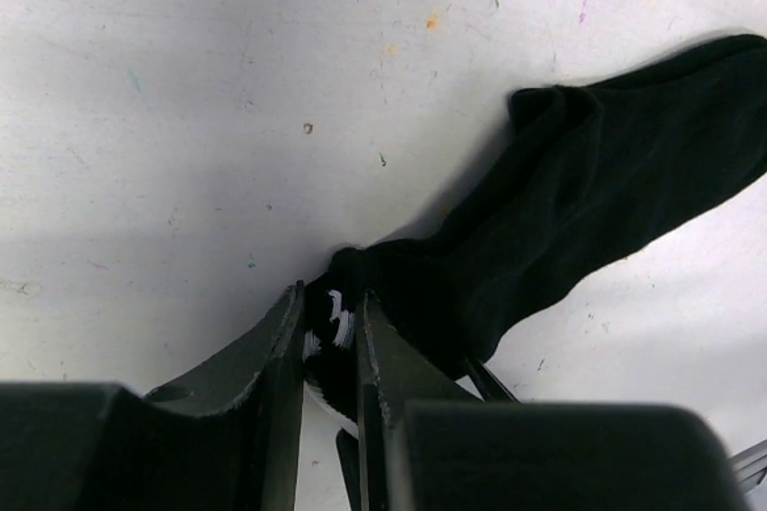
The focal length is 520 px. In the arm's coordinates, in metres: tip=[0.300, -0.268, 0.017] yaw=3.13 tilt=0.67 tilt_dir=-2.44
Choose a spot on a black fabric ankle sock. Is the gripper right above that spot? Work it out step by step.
Black fabric ankle sock: at (613, 162)
Spot straight below the gripper: (333, 299)
Error right in the image ≈ 0.115 m
Error up in the image ≈ 0.025 m
Image right, in the arm's axes = (cos(yaw), sin(yaw)) = (cos(3.13), sin(3.13)) = (-1.000, 0.012)
Image up, in the arm's axes = (-sin(yaw), cos(yaw)) = (-0.012, -1.000)
Move = error right * image right + error up * image up = 0.115 * (-1.000, 0.012) + 0.025 * (-0.012, -1.000) = (-0.115, -0.024) m
Goal = tip + move = (0.300, -0.268) + (-0.115, -0.024) = (0.185, -0.292) m
Length of the move = sqrt((-0.115)^2 + (-0.024)^2) = 0.117 m
Lined up (within 0.02 m)? 0.117 >= 0.02, so no
